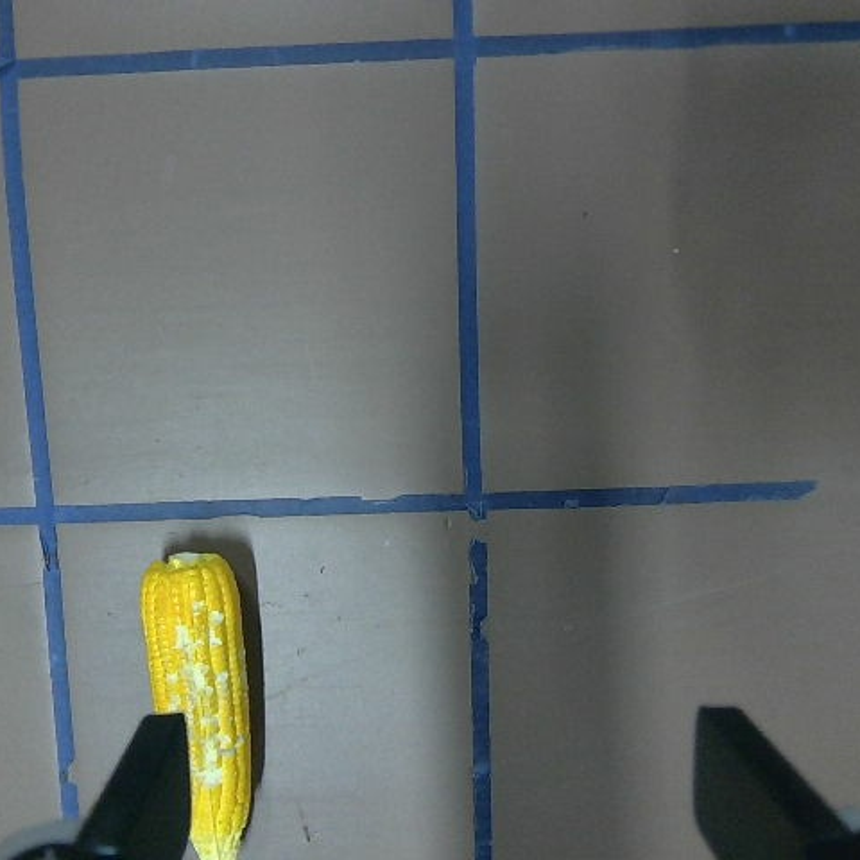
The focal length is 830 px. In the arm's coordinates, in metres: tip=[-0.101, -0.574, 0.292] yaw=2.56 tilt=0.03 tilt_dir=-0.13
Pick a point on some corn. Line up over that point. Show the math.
Corn: at (192, 613)
Spot straight below the gripper: (409, 473)
Gap right in the picture ~ -0.109 m
Gap up in the picture ~ -0.062 m
Picture right, in the arm's axes = (cos(yaw), sin(yaw)) = (cos(2.56), sin(2.56)) = (-0.836, 0.549)
Picture up, in the arm's axes = (-sin(yaw), cos(yaw)) = (-0.549, -0.836)
Move = gap right * picture right + gap up * picture up = -0.109 * (-0.836, 0.549) + (-0.062) * (-0.549, -0.836) = (0.125, -0.008) m
New position = tip + move = (-0.101, -0.574) + (0.125, -0.008) = (0.024, -0.582) m
Length of the move = sqrt(0.125**2 + (-0.008)**2) = 0.125 m
Lined up before the move (within 0.02 m)? 0.125 >= 0.02, so no
